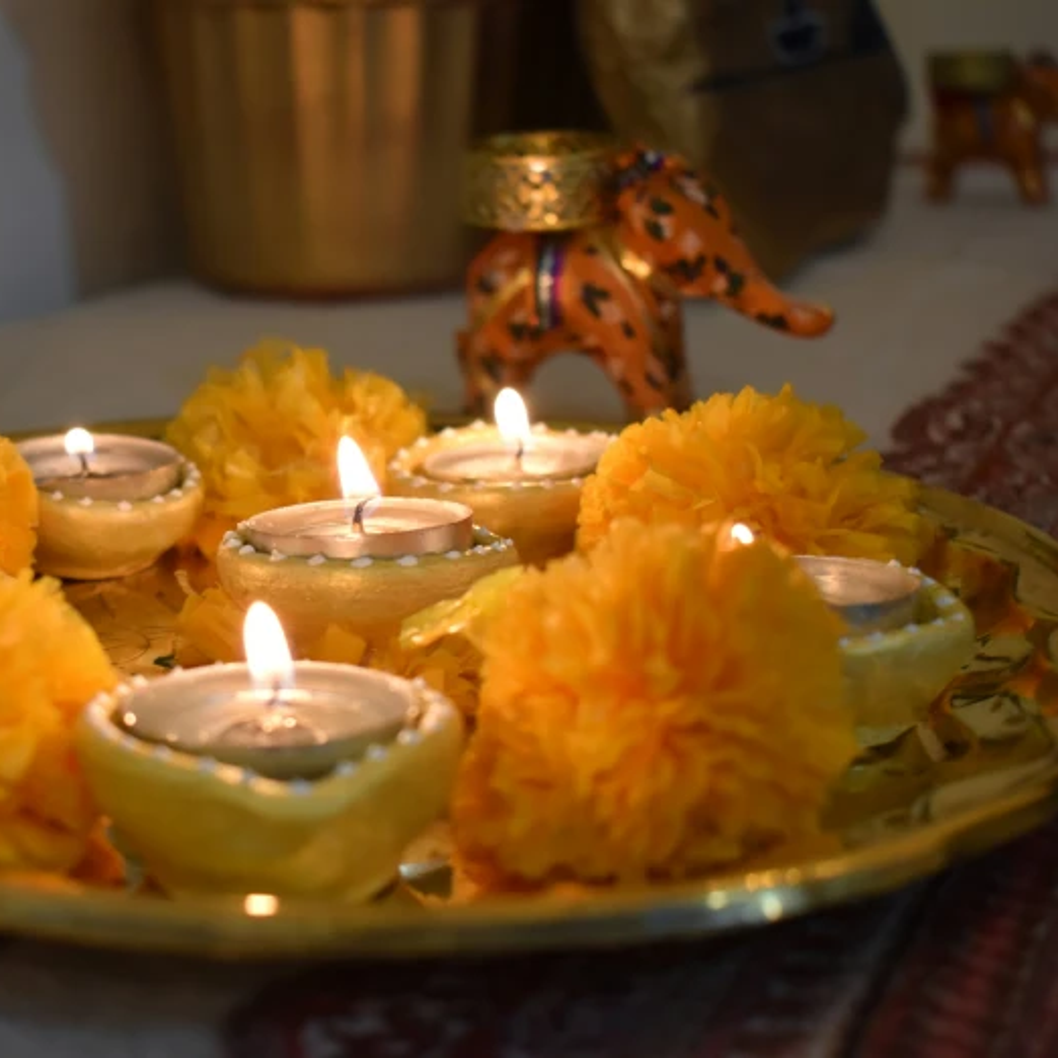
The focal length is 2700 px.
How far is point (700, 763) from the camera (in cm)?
43.4
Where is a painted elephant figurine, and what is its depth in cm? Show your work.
Pixel: (617, 290)
Endpoints: (463, 335), (750, 254)
Span in the image = sqrt((750 - 463)**2 + (335 - 254)**2) = 298 px
Actual span ~ 7.3 cm
Depth = focal length * actual span / span in the image = 2700 * 7.3 / 298 = 66.1 cm
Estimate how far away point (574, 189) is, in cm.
65.8
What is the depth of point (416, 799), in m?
0.433
